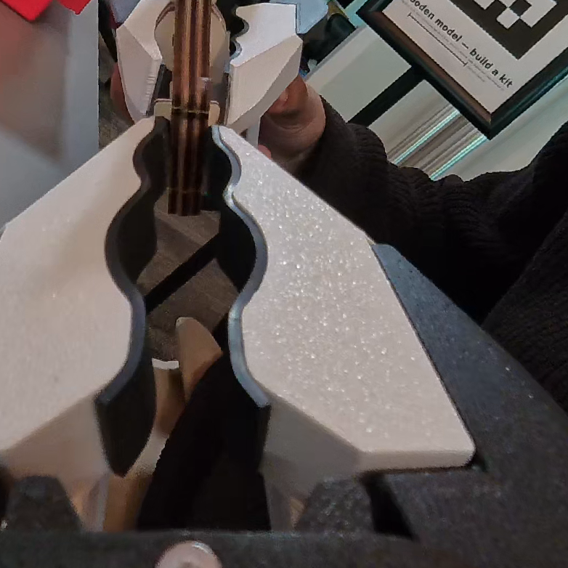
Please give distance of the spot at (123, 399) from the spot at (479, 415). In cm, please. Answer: 4.2
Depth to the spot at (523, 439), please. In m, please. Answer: 0.075
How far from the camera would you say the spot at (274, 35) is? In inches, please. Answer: 8.1
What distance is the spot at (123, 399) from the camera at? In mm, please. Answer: 72
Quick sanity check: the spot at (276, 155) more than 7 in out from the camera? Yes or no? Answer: yes
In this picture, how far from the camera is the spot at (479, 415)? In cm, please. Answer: 7.6
